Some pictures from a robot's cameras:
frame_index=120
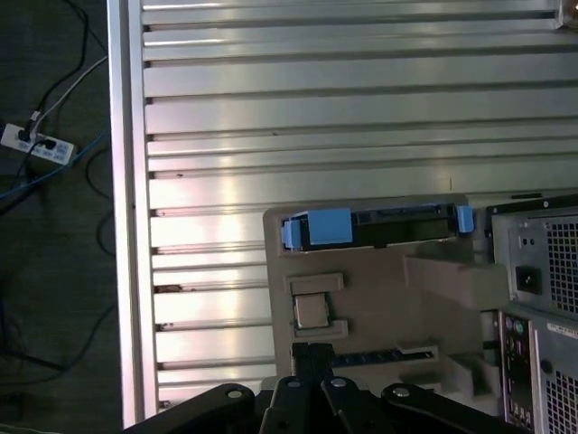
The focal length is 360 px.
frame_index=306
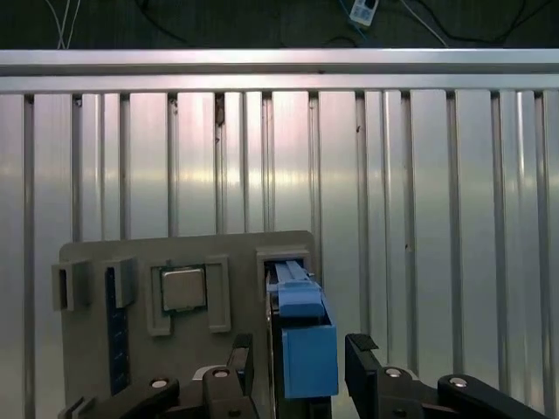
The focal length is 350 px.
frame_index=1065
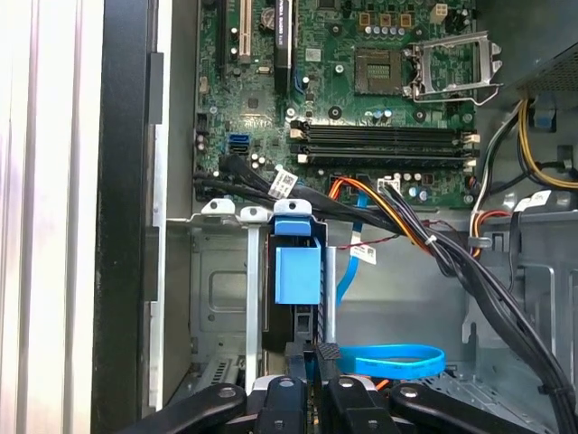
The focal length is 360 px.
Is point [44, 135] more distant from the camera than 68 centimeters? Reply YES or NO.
NO.
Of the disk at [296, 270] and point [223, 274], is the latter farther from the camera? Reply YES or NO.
YES.
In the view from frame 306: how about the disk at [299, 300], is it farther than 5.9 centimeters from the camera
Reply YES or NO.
YES.
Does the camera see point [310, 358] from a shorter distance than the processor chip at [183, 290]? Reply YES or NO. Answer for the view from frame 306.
YES.
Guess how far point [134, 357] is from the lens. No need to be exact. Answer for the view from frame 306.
28 centimeters.
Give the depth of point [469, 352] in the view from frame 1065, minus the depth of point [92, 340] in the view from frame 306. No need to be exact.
5 centimeters.
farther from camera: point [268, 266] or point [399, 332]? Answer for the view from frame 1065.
Point [399, 332].
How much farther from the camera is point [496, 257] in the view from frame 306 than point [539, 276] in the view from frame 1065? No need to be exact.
6 centimeters.
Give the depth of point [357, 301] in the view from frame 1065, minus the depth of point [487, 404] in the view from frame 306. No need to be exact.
23 centimeters.
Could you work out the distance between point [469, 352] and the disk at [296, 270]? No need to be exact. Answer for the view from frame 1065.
24 centimeters.
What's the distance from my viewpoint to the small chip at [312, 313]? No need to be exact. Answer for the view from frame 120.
36 centimeters.
